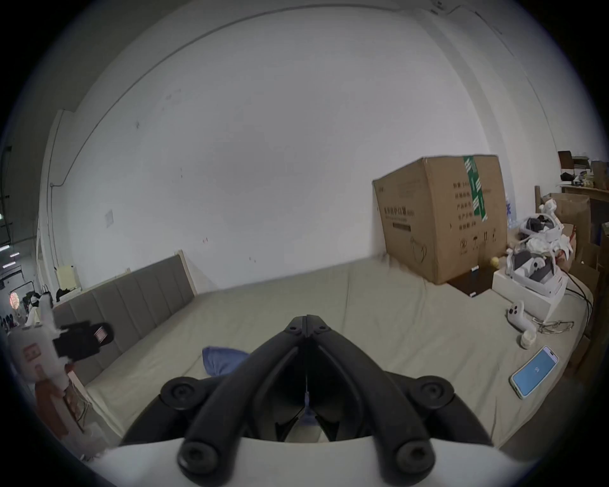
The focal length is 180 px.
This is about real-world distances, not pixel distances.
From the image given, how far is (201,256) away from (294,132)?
1143 mm

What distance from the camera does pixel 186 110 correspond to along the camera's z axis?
1046mm

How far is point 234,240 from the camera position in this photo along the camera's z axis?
1222 millimetres

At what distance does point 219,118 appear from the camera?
1.06 meters

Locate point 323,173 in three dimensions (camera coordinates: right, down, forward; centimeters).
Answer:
(12.2, -46.3, 112.0)

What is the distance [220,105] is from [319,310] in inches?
62.00

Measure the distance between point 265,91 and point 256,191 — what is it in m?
0.81

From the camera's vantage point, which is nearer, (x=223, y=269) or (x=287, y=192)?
(x=287, y=192)

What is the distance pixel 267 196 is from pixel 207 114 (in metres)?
0.89

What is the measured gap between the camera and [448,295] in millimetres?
494

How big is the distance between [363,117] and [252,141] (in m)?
0.81

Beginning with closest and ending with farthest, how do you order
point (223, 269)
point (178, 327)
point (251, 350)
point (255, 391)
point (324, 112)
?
point (255, 391), point (251, 350), point (178, 327), point (324, 112), point (223, 269)

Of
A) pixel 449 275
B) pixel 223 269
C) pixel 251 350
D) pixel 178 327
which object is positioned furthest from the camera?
pixel 223 269

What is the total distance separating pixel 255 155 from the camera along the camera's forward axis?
3.653 feet

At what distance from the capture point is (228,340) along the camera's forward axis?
590 millimetres

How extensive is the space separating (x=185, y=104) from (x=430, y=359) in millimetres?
2145

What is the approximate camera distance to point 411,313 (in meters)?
0.49

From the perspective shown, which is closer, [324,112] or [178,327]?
[178,327]

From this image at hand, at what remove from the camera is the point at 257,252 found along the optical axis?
1228 millimetres

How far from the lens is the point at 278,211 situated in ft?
3.86

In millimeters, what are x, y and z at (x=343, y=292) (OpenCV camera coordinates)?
(174, 220, 782)

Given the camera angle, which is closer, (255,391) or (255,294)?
(255,391)

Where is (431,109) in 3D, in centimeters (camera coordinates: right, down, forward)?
(102.3, -107.8, 93.6)
